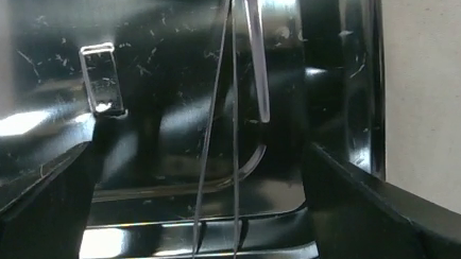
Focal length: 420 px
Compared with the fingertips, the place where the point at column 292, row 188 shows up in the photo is lower.
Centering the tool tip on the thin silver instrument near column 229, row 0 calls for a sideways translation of 1.0 cm right.
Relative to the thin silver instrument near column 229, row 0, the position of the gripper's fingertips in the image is lower.
